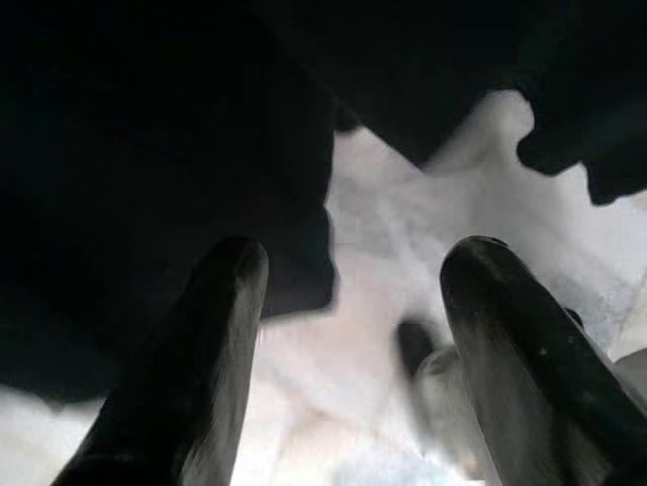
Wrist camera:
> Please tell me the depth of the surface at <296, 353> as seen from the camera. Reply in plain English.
In camera coordinates, the surface at <296, 353> has a depth of 24.0 inches.
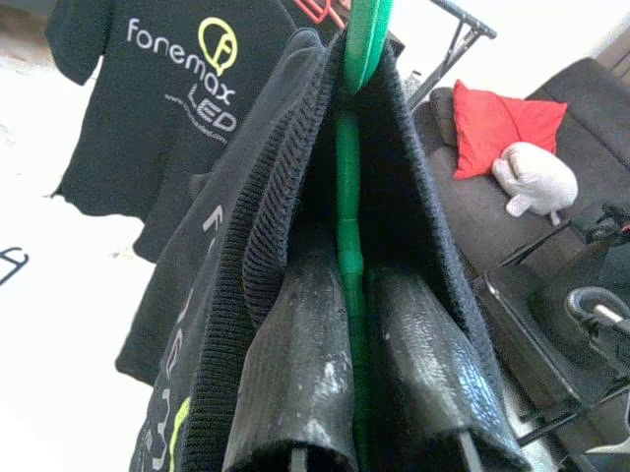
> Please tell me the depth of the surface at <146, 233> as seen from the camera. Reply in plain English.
In camera coordinates, the surface at <146, 233> has a depth of 31.1 inches.
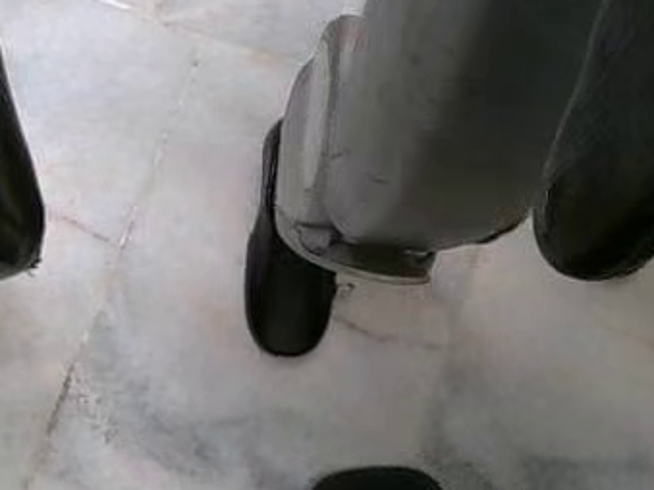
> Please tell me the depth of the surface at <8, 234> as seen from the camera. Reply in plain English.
In camera coordinates, the surface at <8, 234> has a depth of 3.4 inches.
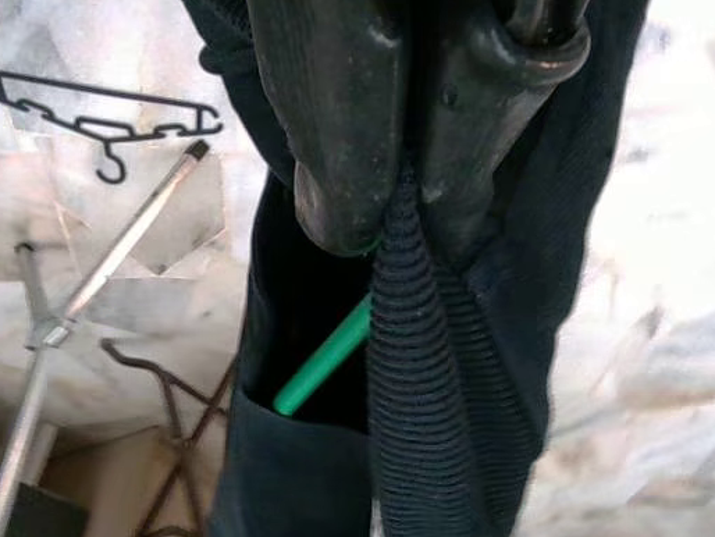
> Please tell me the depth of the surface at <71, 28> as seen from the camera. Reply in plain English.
In camera coordinates, the surface at <71, 28> has a depth of 30.3 inches.
